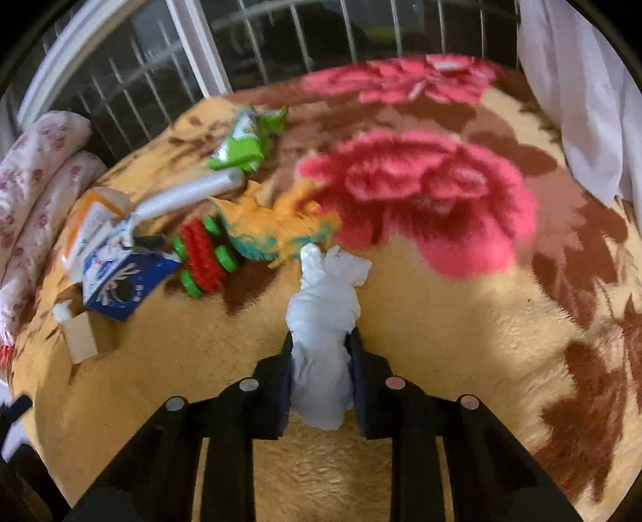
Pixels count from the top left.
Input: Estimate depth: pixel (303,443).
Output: Around 89 millimeters
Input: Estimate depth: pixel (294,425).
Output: Around 95 millimeters
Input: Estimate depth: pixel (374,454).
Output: Around 81 millimeters
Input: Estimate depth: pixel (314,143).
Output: Around 223 millimeters
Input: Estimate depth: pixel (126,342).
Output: Around 145 millimeters
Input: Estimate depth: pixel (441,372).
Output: Around 100 millimeters
